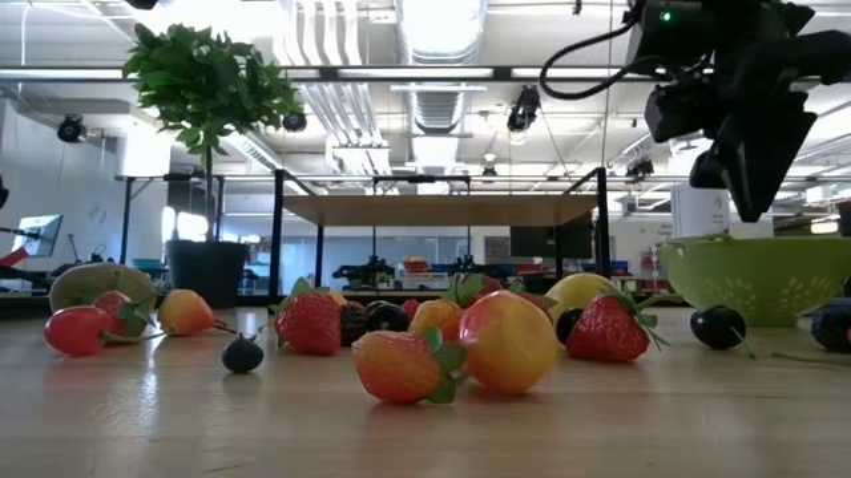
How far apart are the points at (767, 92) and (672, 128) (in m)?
0.08
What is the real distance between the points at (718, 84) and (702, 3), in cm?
9.2
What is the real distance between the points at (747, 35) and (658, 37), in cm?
7.2
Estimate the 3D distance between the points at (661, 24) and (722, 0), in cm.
6.7
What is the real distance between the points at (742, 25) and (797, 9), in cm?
5.7
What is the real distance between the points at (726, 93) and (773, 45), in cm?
6.7
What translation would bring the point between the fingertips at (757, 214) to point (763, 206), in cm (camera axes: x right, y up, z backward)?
-0.3, 0.6, 1.1
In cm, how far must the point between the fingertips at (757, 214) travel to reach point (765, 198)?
1.6
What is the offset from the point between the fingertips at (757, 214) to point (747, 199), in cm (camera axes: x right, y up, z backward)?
0.3, 1.3, -1.5
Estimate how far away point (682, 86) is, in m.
0.37
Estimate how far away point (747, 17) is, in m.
0.39
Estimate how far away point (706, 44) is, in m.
0.41
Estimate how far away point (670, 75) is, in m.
0.38
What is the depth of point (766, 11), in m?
0.39
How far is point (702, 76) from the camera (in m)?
0.37
